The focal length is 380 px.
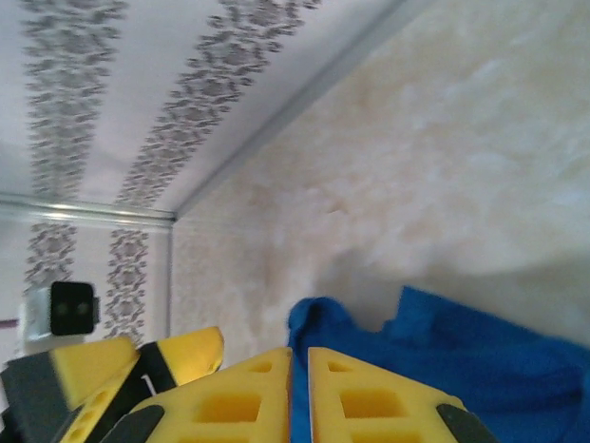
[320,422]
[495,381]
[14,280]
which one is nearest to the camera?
[320,422]

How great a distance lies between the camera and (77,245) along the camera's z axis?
0.714m

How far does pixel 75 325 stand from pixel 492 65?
33.5cm

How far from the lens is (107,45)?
0.342m

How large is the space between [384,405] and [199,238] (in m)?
0.561

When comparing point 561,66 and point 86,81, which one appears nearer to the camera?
point 561,66

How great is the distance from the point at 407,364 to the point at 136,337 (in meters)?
0.671

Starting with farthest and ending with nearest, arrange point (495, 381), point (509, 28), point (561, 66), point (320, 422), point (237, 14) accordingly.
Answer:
point (237, 14), point (509, 28), point (561, 66), point (495, 381), point (320, 422)

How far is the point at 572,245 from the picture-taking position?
0.168m

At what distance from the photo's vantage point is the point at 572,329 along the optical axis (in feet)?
0.542

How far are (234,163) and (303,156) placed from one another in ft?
0.577

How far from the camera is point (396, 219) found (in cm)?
25.9

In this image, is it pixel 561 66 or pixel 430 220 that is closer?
pixel 561 66

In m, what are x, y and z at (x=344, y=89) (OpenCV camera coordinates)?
(0.043, -0.114, 0.324)

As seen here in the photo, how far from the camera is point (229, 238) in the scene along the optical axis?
500 millimetres

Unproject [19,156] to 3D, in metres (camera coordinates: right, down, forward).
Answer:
(-0.396, -0.093, 0.535)

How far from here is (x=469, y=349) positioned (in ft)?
0.579

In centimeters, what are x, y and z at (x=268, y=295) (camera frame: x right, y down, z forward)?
(-2.8, 7.9, 39.9)

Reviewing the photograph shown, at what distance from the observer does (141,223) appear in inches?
30.74

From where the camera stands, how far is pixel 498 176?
0.660 feet

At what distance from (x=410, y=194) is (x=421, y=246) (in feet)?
0.120

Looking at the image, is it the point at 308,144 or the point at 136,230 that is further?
the point at 136,230

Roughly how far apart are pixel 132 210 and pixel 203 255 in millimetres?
273
